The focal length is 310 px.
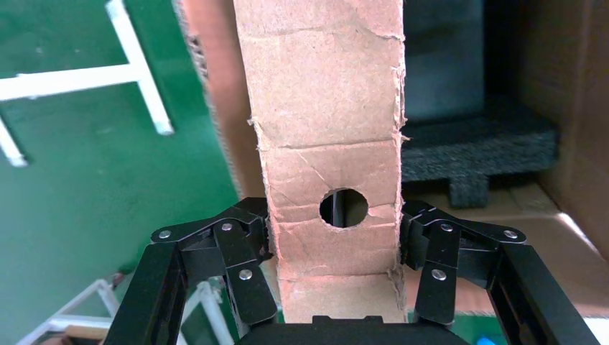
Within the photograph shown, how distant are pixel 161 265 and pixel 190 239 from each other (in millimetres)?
17

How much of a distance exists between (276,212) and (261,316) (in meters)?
0.047

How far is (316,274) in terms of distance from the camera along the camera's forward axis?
5.03 inches

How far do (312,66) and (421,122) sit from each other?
48.8cm

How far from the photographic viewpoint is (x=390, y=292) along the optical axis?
129 millimetres

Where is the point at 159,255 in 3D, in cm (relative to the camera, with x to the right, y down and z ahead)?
(-4.6, 2.7, 10.2)

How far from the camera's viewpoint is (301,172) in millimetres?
116

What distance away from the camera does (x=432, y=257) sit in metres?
0.098

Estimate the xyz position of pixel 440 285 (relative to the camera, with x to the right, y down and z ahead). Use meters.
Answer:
(0.039, 0.032, 0.087)

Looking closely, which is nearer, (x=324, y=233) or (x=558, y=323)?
(x=558, y=323)

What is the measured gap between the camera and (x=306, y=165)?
115mm

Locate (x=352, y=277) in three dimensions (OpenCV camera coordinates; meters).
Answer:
(0.022, 0.044, 0.128)

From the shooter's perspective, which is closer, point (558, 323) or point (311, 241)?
point (558, 323)

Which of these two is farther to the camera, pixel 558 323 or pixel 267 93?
pixel 267 93

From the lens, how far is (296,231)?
0.123 meters

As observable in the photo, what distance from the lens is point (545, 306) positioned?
0.082 metres

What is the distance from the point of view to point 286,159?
11.4cm

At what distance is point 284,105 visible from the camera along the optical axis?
109mm

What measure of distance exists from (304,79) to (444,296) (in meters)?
0.079

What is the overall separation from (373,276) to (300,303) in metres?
0.033

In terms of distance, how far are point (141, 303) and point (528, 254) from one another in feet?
0.386
